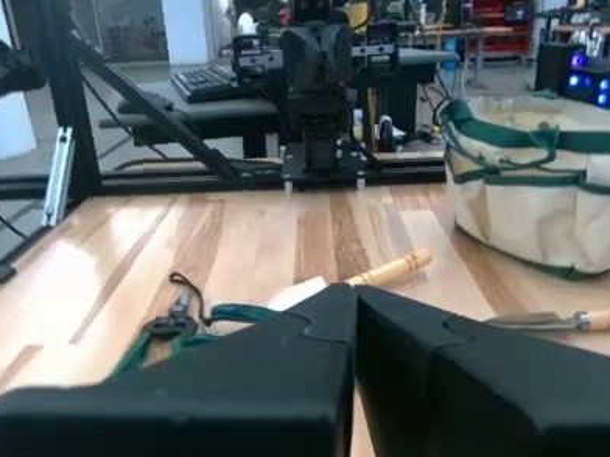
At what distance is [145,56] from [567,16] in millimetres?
3767

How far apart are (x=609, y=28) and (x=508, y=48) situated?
2.755ft

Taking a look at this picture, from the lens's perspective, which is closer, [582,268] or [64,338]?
[64,338]

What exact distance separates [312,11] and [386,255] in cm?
27.9

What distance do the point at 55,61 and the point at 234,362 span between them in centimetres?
74.6

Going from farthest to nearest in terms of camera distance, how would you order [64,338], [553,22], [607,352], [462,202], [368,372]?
1. [553,22]
2. [462,202]
3. [64,338]
4. [607,352]
5. [368,372]

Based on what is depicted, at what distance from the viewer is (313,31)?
529 millimetres

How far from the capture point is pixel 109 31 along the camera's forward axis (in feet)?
15.053

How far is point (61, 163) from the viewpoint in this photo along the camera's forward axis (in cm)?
69.6

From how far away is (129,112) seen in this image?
80.0cm

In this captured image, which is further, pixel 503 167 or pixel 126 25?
pixel 126 25

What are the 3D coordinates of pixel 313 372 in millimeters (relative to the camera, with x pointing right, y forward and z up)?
(1, 53, -15)

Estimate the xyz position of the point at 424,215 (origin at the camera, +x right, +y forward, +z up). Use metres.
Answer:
(0.150, 0.639, 0.017)

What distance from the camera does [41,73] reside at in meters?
0.744

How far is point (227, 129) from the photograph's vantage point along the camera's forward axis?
1.031 m

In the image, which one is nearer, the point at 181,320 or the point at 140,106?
the point at 181,320

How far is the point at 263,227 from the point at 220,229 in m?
0.054

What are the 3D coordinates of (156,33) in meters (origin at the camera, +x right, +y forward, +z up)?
(-1.361, 4.573, 1.788)

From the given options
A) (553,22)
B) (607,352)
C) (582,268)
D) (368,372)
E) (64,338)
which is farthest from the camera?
(553,22)

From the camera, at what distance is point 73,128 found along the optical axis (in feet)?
2.347

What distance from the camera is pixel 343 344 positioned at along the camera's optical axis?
65 millimetres

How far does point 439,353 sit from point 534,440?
0.020m

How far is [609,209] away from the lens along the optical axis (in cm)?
43.2
